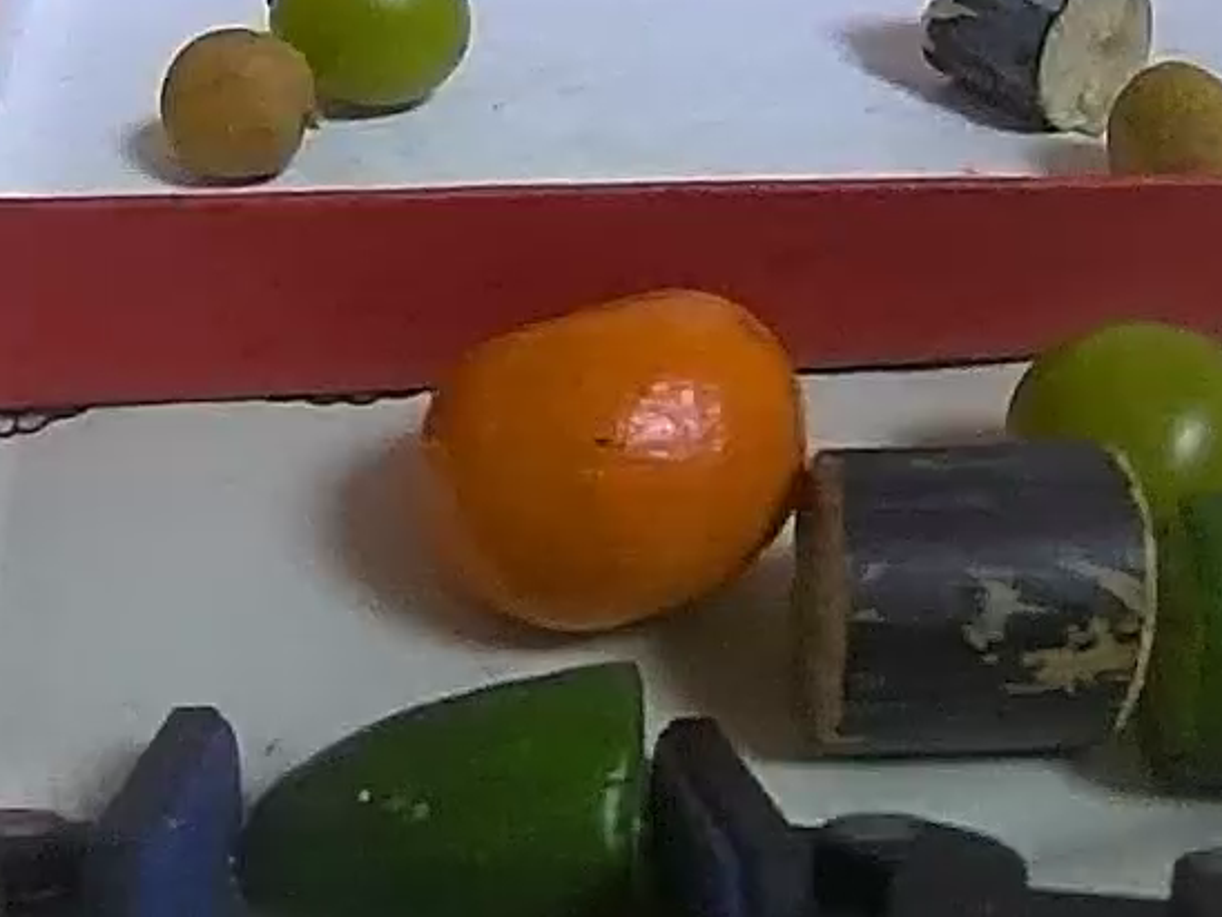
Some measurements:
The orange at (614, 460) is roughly 4.3 centimeters across.
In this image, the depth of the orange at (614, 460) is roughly 17.6 centimeters.
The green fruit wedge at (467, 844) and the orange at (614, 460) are 5.2 centimeters apart.
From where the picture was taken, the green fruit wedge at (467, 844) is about 13.7 centimeters away.
